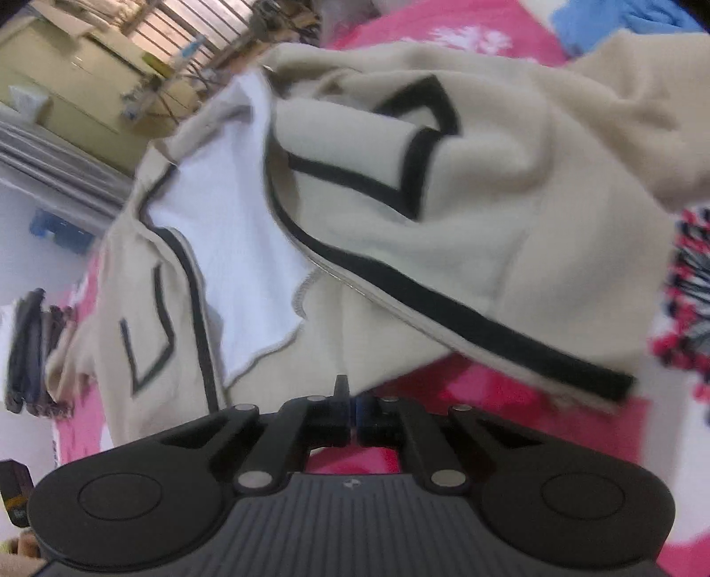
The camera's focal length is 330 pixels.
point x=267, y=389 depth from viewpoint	20.5 cm.
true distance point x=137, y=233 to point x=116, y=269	7.0 cm.
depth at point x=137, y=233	38.3 cm.
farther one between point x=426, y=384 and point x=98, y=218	Point x=98, y=218.
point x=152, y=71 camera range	116.7 cm.
